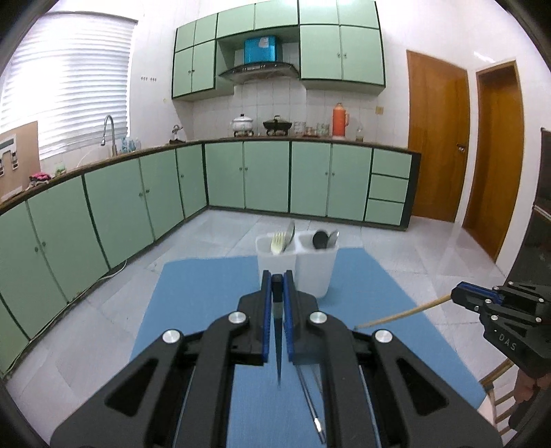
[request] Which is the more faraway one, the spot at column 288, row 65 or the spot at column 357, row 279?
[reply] the spot at column 288, row 65
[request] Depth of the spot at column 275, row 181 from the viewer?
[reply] approximately 2.01 meters
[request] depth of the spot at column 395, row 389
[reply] approximately 0.04 meters
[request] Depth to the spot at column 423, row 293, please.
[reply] approximately 1.06 meters
